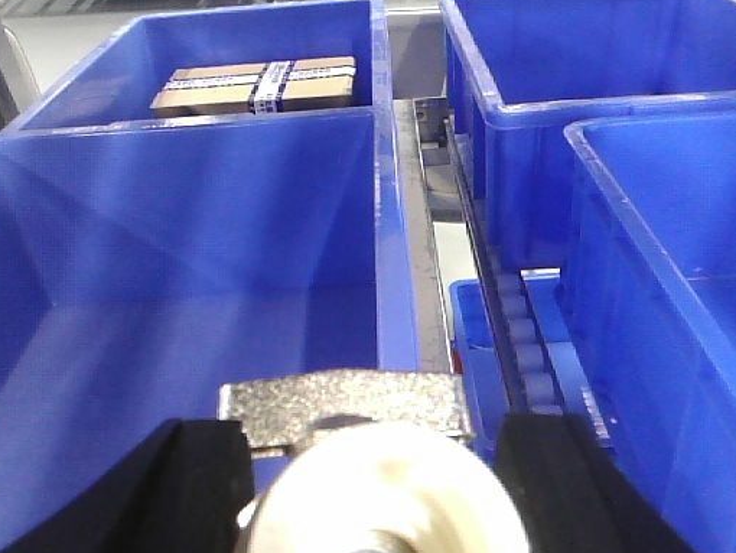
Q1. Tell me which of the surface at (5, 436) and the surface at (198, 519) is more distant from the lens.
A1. The surface at (5, 436).

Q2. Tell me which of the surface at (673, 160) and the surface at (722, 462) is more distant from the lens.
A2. The surface at (673, 160).

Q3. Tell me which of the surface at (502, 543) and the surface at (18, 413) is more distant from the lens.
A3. The surface at (18, 413).

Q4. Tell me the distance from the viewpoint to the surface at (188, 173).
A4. 59cm.

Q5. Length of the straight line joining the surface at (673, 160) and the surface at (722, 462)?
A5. 31cm.

